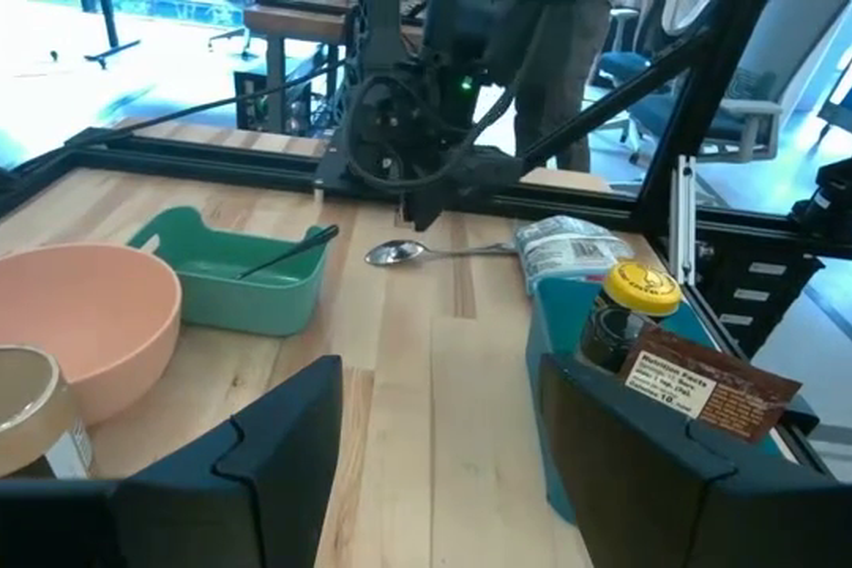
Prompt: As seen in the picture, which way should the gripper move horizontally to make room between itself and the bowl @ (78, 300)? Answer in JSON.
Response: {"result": "right"}

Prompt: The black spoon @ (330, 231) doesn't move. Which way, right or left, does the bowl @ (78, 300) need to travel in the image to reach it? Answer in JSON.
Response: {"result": "right"}

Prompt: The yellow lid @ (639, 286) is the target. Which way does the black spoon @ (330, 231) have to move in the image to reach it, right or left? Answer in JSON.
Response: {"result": "right"}

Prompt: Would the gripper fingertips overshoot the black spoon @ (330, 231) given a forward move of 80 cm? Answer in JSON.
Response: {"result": true}

